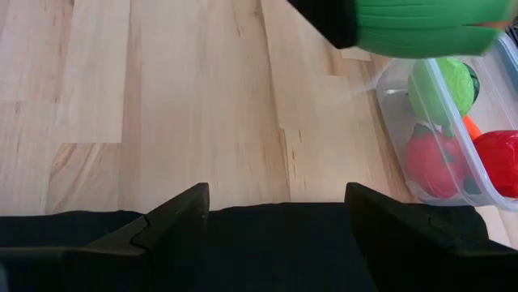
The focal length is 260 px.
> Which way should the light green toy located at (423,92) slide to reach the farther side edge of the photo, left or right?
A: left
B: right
A: left
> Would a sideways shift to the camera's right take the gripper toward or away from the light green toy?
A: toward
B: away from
A: toward
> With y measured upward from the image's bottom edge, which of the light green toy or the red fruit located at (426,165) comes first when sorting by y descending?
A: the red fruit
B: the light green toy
B: the light green toy
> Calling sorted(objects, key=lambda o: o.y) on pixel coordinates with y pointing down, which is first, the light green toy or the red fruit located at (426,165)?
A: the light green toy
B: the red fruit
A: the light green toy
